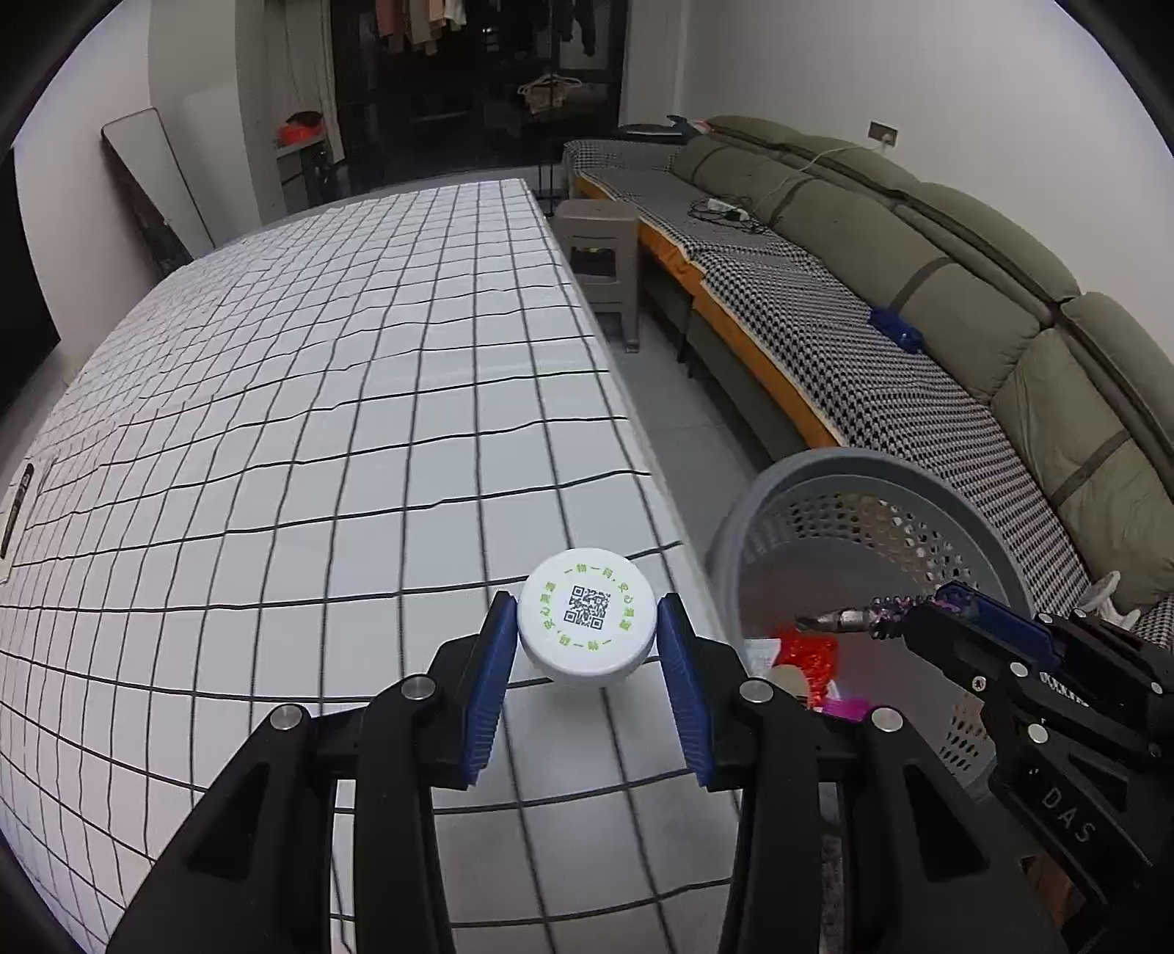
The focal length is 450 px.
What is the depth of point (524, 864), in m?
0.115
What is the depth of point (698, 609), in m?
0.176
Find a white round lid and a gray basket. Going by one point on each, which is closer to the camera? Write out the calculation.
White round lid: at (585, 607), depth ≈ 11.5 cm
Gray basket: at (833, 528), depth ≈ 33.0 cm
Comparison: 11.5 < 33.0
Closer to the camera: white round lid
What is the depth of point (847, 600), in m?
0.371
